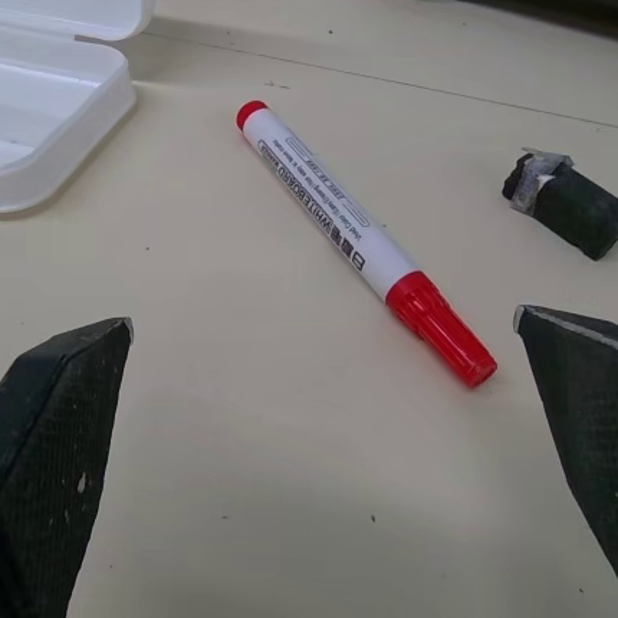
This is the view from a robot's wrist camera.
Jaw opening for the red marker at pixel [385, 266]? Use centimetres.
I'd say 1.4 cm.
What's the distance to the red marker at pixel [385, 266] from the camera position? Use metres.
It's about 0.164 m away.
